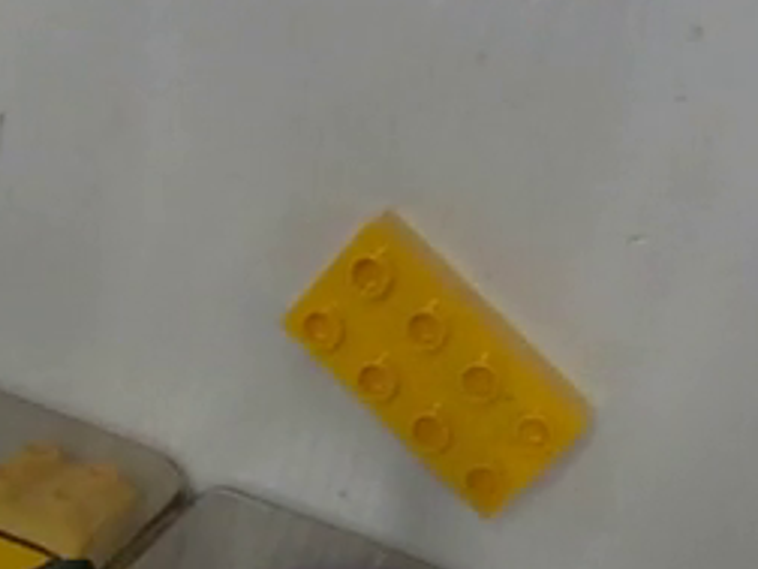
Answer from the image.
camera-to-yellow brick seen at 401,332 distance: 249 millimeters
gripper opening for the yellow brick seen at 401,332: 33 millimeters
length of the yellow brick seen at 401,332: 62 millimeters
